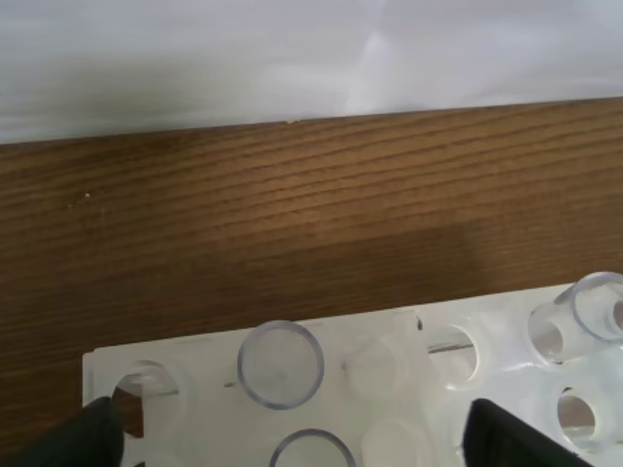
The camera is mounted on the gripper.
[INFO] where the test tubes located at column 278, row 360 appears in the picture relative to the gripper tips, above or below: Above
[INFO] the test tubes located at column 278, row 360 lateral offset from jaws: Left: 0.6 cm
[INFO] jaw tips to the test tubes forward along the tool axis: 3.0 cm
